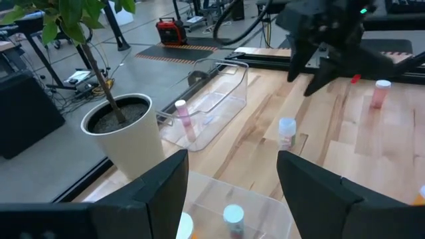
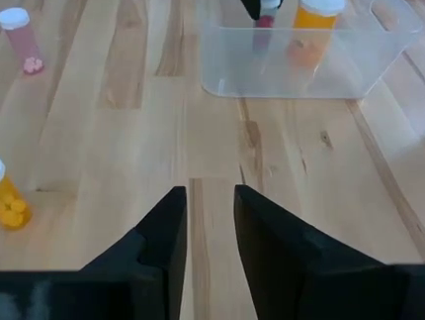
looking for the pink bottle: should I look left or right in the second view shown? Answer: left
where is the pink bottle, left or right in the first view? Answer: right
